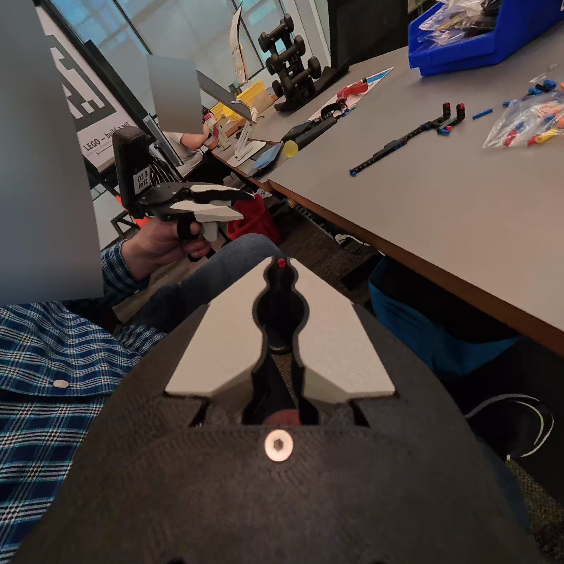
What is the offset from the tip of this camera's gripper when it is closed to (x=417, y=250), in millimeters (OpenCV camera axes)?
(146, -19, 104)

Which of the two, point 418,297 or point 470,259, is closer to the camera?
point 470,259

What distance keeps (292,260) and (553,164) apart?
0.31 meters

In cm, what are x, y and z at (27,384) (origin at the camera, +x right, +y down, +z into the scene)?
(-22.3, 9.0, 20.8)

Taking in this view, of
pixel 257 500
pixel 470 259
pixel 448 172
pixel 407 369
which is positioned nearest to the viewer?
pixel 257 500

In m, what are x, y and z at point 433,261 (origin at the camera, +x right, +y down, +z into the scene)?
(0.153, -0.021, 0.238)

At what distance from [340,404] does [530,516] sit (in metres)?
0.84

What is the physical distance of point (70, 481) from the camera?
4.7 centimetres

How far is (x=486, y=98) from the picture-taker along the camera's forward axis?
374 millimetres

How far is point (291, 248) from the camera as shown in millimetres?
1632

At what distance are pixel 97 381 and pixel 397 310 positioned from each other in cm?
66.6

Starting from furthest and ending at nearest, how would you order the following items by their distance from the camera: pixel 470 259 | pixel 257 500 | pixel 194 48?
pixel 194 48
pixel 470 259
pixel 257 500

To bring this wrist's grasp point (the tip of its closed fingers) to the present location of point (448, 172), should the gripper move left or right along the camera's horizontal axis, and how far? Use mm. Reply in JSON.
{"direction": "right", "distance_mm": 218}

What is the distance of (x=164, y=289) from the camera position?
1.629ft

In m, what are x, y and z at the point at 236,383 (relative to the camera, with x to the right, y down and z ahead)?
(-0.013, 0.028, 0.066)

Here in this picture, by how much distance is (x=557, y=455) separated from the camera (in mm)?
546

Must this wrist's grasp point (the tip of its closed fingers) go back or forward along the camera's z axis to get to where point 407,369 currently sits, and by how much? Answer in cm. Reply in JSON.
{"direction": "back", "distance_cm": 8.2}

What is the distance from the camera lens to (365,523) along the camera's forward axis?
0.04 metres

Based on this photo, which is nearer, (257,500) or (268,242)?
(257,500)

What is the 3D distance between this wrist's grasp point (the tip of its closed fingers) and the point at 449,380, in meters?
0.82

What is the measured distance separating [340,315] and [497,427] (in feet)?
2.77

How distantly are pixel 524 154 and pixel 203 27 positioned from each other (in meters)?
5.45

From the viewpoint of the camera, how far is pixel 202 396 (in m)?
0.06

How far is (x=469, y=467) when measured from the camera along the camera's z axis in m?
0.05

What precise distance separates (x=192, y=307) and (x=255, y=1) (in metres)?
5.71

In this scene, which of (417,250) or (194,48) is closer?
(417,250)

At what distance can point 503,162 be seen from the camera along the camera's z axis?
27.5 cm
